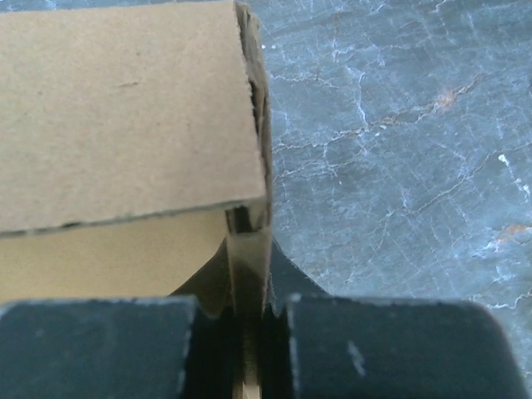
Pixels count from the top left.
the paper box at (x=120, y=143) side relative to gripper (left/right): left
the paper box z distance from camera: 0.061 m
